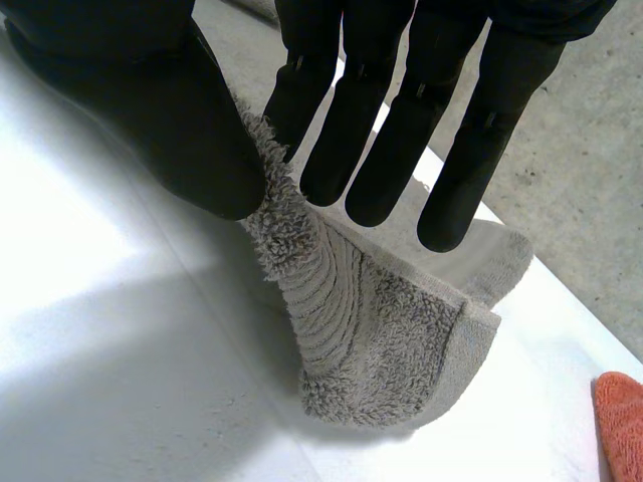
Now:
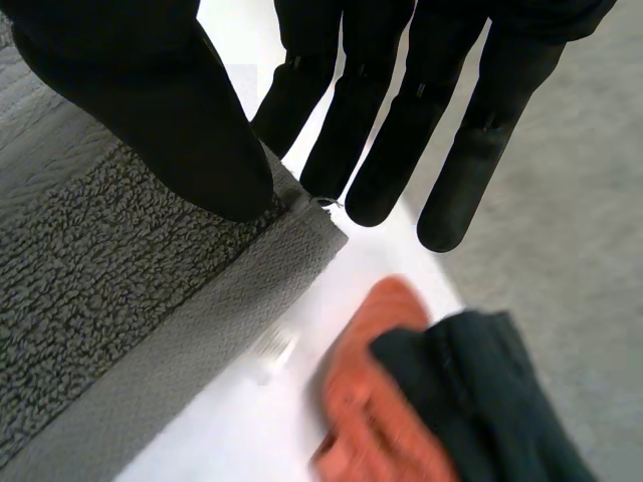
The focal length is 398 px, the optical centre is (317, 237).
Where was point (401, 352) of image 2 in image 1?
out of view
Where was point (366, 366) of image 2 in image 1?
out of view
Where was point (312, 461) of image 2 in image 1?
out of view
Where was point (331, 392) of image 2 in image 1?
out of view
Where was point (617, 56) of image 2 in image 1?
out of view
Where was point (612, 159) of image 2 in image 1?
out of view
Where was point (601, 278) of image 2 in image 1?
out of view
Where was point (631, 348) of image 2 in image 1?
out of view
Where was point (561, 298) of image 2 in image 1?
out of view
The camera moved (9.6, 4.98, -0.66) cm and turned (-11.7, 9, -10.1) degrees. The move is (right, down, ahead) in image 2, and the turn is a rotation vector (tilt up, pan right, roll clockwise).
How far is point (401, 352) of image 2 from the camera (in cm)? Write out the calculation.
In image 1: out of view, so can't triangulate
Depth by eye ~ 24.5 cm
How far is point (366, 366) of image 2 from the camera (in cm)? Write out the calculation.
In image 1: out of view, so can't triangulate
Depth by eye ~ 24.6 cm
